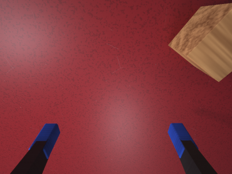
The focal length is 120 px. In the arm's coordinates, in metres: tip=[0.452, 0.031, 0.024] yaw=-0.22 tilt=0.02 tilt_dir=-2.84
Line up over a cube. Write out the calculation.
Cube: pixel (208, 40)
Going straight down, the gripper lands at: (115, 73)
Offset right in the image ~ 0.084 m
Offset up in the image ~ 0.055 m
Image right, in the arm's axes = (cos(yaw), sin(yaw)) = (cos(-0.22), sin(-0.22)) = (0.976, -0.218)
Image up, in the arm's axes = (-sin(yaw), cos(yaw)) = (0.218, 0.976)
Move = offset right * image right + offset up * image up = 0.084 * (0.976, -0.218) + 0.055 * (0.218, 0.976) = (0.094, 0.035) m
New position = tip + move = (0.452, 0.031) + (0.094, 0.035) = (0.546, 0.066) m
Length of the move = sqrt(0.094**2 + 0.035**2) = 0.100 m
Already lined up (within 0.02 m)? 0.100 >= 0.02, so no
